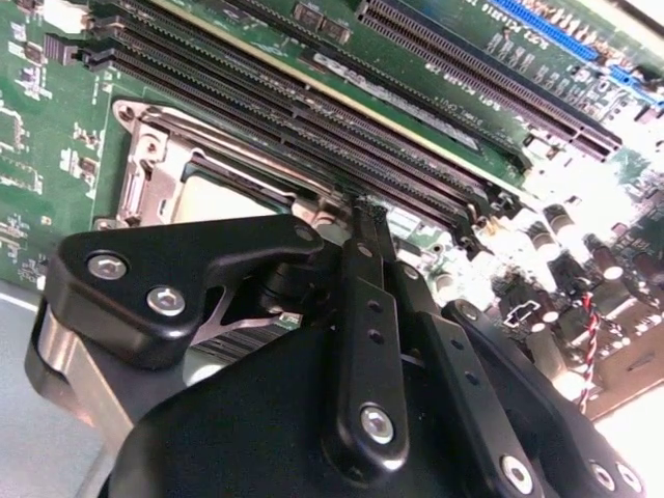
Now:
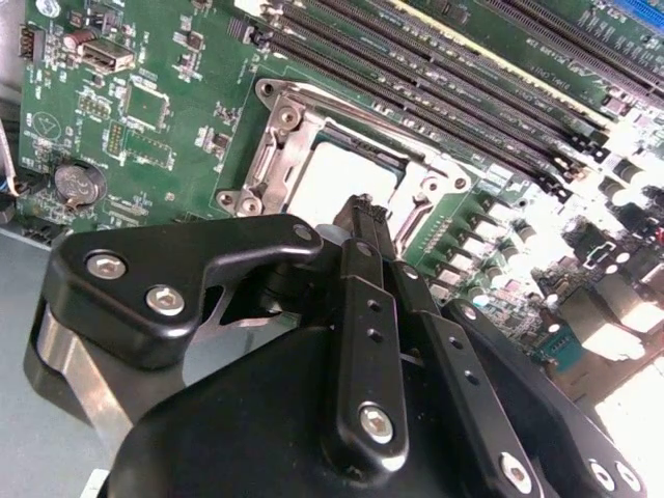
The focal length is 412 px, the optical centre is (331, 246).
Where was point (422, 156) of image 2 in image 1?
[310, 194]
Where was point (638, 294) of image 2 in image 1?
[565, 357]
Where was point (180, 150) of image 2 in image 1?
[45, 174]
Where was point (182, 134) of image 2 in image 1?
[43, 156]
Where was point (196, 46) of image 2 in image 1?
[36, 59]
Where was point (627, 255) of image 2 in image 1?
[555, 315]
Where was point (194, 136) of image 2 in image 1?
[58, 159]
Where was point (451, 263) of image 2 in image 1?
hidden
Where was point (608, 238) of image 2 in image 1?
[534, 294]
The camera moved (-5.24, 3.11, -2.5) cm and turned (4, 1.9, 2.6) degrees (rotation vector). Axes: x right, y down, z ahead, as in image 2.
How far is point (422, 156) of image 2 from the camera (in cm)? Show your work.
Same point in image 1: (310, 194)
Lens distortion: small
Corrected for the turn = (310, 194) rotated by (-4, -1.9, -2.6) degrees = (295, 224)
Parallax in x = 295 - 422 = -127 px
Pixels from centre = 295 - 331 = -36 px
Depth = (focal length * move right - pixels from centre * move ahead) / parallax = (412 * (-5.24) - (-36) * (-2.5)) / (-127) = (-2158.88 - 90) / (-127) = -2248.88 / (-127) = 17.7 cm
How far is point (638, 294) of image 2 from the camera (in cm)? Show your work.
Same point in image 1: (565, 357)
Lens distortion: small
Corrected for the turn = (565, 357) rotated by (-4, -1.9, -2.6) degrees = (557, 376)
Parallax in y = 376 - 294 = 82 px
Pixels from centre = 376 - 246 = 130 px
Depth = (focal length * move down - pixels from centre * move ahead) / parallax = (412 * 3.11 - 130 * (-2.5)) / 82 = (1281.32 - (-325)) / 82 = 1606.32 / 82 = 19.6 cm
